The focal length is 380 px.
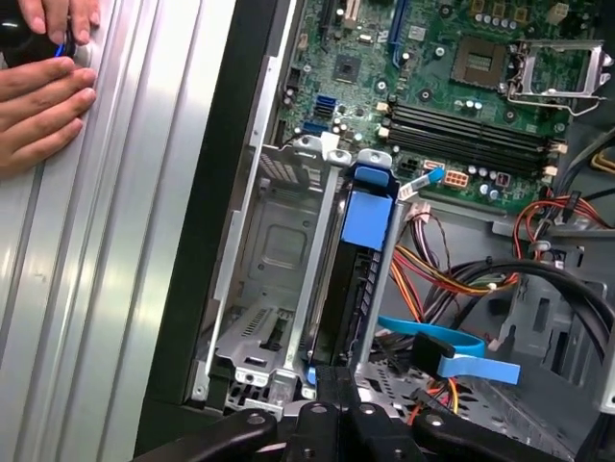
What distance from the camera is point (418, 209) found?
1.091 ft

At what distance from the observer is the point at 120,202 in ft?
1.176

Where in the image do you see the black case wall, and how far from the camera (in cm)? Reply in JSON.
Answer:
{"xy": [222, 192], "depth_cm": 18.0}

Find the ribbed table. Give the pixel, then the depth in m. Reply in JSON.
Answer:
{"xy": [126, 289], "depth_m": 0.360}

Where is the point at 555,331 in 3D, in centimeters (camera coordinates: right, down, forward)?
(22.0, 8.5, 33.4)

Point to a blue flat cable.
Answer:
(469, 347)

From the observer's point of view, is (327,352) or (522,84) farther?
(522,84)

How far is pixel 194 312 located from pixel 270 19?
0.469ft

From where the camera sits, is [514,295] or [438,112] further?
[438,112]

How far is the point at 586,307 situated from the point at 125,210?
375 millimetres

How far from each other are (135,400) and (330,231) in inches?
11.39

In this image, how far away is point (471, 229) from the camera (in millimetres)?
343

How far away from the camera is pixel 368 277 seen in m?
0.199

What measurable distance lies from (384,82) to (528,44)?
12.6 centimetres

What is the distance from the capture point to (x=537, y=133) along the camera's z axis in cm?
33.0

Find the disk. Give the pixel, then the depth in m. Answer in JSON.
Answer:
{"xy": [338, 298], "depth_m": 0.199}

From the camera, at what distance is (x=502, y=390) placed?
1.071ft

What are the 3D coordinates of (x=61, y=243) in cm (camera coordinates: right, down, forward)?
(-23.5, 0.8, 36.1)

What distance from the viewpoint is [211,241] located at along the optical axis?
180mm

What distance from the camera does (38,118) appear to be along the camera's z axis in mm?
327

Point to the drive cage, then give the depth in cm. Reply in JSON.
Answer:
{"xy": [274, 240], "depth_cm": 35.2}

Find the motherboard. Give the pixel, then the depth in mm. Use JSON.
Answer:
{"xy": [452, 97], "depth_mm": 332}

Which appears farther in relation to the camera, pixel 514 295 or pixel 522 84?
pixel 522 84
